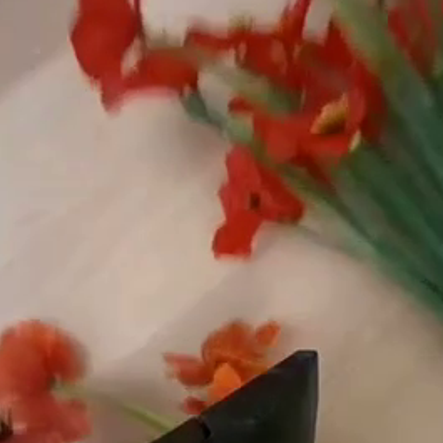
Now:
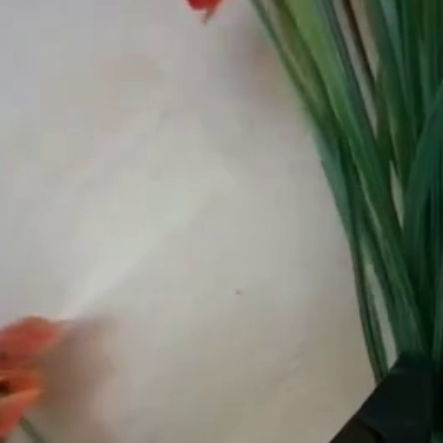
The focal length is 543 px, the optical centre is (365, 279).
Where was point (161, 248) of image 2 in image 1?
[212, 293]
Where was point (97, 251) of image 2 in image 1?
[159, 296]
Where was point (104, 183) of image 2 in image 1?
[167, 240]
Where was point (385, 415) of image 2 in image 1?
on the gripper
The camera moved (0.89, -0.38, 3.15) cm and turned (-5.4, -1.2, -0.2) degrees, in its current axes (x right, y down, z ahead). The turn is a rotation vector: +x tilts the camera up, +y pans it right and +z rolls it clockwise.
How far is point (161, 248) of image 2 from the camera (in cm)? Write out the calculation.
Same point in image 1: (212, 293)
Lens distortion: small
Corrected for the turn = (212, 293) rotated by (5.4, 1.2, 0.2) degrees = (224, 241)
Parallax in x = 224 - 161 = 63 px
Pixels from centre = 224 - 365 = -141 px
Depth = (focal length · move right - pixels from centre · move ahead) / parallax = (543 · 0.89 - (-141) · 3.15) / 63 = (483.27 - (-444.15)) / 63 = 927.42 / 63 = 14.7 cm
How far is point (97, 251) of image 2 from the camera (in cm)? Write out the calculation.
Same point in image 1: (159, 296)
Lens distortion: small
Corrected for the turn = (159, 296) rotated by (5.4, 1.2, 0.2) degrees = (172, 244)
Parallax in x = 172 - 97 = 75 px
Pixels from centre = 172 - 365 = -193 px
Depth = (focal length · move right - pixels from centre · move ahead) / parallax = (543 · 0.89 - (-193) · 3.15) / 75 = (483.27 - (-607.95)) / 75 = 1091.22 / 75 = 14.5 cm
